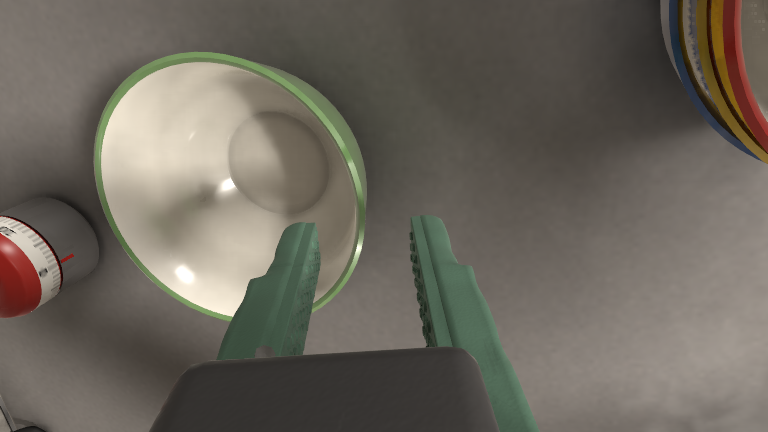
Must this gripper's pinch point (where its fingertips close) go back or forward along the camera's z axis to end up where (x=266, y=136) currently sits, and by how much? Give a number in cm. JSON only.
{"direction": "forward", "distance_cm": 9.6}

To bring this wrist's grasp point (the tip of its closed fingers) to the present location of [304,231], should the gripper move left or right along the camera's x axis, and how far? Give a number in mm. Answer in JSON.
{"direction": "left", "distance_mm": 20}

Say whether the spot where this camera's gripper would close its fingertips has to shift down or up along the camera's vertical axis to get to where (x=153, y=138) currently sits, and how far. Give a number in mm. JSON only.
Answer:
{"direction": "up", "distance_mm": 48}

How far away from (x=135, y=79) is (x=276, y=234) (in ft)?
0.37

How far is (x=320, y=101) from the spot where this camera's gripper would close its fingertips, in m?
0.07

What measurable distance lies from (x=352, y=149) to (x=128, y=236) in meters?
0.12

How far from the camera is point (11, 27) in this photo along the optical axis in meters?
0.28

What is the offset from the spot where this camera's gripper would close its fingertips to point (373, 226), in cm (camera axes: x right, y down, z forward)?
(0.1, -0.2, 11.2)

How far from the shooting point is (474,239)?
27.1 centimetres

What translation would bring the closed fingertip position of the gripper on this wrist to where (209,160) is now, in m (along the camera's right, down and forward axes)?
(-0.093, -0.040, 0.102)

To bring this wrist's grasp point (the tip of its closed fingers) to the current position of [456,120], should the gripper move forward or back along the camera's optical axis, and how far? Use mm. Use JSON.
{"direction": "forward", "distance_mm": 78}

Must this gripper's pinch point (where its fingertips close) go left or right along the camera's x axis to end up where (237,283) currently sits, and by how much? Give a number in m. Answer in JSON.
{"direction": "left", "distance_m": 0.073}

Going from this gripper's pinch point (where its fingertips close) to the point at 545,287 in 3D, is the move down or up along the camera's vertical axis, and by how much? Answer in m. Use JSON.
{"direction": "down", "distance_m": 0.033}

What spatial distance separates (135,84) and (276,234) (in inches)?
4.38

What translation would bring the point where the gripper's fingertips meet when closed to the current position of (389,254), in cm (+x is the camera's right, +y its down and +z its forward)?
(1.0, 1.5, 11.8)

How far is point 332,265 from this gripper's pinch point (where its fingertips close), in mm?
77

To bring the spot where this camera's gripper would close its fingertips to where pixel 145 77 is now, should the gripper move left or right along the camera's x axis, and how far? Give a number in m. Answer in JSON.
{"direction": "left", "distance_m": 0.093}

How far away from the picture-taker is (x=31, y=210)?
30.0 cm

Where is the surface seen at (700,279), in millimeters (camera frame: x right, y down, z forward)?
(169, 34, 253)

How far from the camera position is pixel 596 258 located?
0.26m
